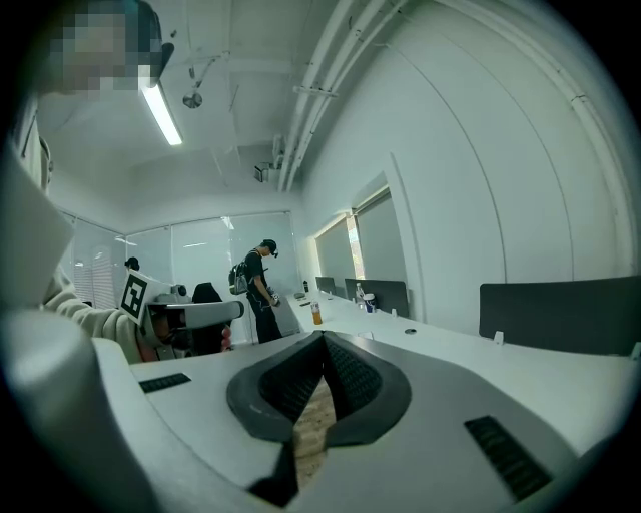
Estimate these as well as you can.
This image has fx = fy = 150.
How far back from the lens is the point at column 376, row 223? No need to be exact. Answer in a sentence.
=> Seen from the camera, the point at column 376, row 223 lies at a depth of 5 feet.
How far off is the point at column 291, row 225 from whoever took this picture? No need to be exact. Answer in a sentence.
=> The estimated depth of the point at column 291, row 225 from the camera is 9 feet.
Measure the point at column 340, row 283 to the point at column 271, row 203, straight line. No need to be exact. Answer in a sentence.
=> The estimated distance from the point at column 271, row 203 to the point at column 340, row 283 is 7 feet.
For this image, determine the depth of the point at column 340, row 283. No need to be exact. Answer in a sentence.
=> The estimated depth of the point at column 340, row 283 from the camera is 7 feet.
